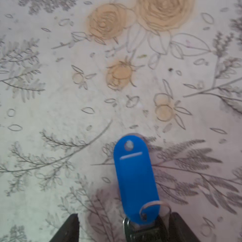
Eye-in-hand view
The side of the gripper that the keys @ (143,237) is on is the right.
